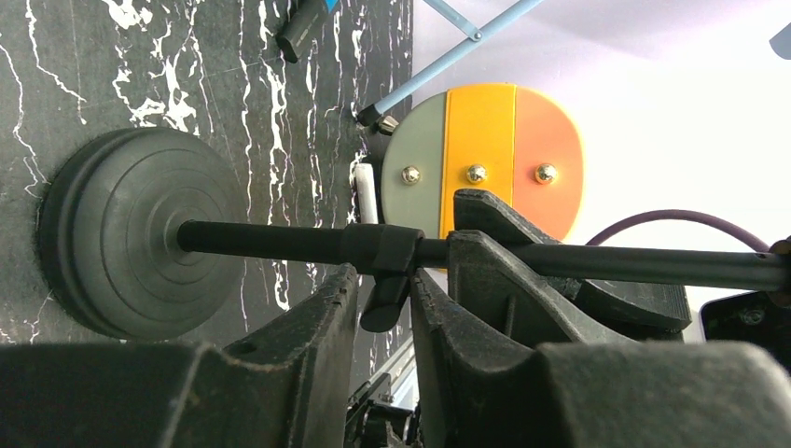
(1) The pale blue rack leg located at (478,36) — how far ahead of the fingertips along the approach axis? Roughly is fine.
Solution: Roughly 13 inches
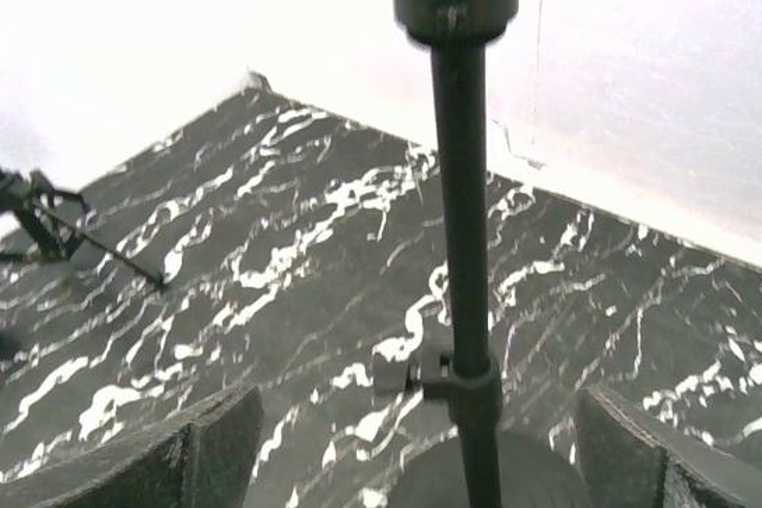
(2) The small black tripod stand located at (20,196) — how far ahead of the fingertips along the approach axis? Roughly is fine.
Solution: Roughly 11 inches
